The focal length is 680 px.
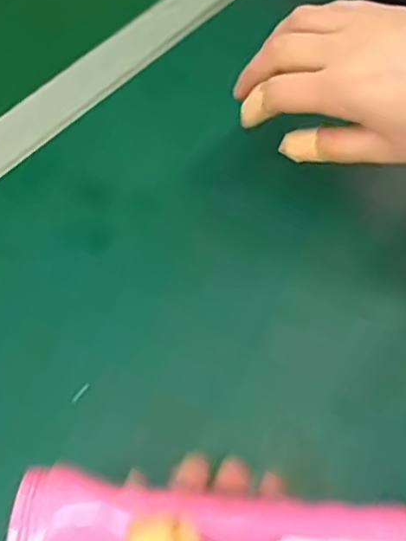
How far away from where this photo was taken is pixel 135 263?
447 mm

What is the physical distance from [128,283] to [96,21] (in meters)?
0.35

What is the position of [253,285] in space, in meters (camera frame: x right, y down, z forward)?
(0.031, 0.007, 0.447)

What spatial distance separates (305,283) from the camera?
446mm

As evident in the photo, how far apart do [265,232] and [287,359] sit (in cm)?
8.0

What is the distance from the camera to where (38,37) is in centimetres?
64.2

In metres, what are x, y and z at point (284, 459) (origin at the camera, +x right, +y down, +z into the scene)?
(0.044, 0.101, 0.413)

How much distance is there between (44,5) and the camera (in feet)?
2.10

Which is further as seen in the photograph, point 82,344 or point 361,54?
point 82,344

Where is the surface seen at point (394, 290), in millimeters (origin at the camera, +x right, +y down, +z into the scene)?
(118, 10, 440)

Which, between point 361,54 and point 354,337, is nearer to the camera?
point 361,54

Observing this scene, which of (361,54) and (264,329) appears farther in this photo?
(264,329)

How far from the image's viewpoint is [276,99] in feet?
1.17

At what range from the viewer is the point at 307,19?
1.183 feet

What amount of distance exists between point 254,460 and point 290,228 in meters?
0.14

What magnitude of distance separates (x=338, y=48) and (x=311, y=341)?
181 millimetres

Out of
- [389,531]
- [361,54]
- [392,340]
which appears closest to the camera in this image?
[389,531]

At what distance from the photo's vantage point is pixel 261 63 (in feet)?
1.23

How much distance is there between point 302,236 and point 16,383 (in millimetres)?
200

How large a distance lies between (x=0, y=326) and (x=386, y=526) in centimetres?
24.1

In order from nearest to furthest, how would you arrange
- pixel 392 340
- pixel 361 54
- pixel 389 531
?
pixel 389 531 → pixel 361 54 → pixel 392 340

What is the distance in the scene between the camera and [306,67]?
1.158 feet

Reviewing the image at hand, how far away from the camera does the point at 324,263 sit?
447 mm
